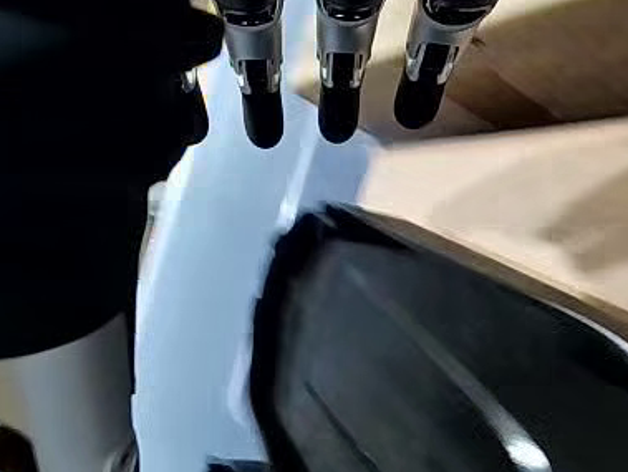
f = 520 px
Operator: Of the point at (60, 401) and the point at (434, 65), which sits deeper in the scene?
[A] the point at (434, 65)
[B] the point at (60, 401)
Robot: A
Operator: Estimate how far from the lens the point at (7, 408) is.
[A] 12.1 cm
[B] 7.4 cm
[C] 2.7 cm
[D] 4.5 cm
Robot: B
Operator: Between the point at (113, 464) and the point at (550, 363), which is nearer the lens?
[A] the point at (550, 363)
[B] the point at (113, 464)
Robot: B
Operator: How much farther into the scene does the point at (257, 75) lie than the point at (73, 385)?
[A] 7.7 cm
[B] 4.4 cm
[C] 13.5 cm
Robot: A
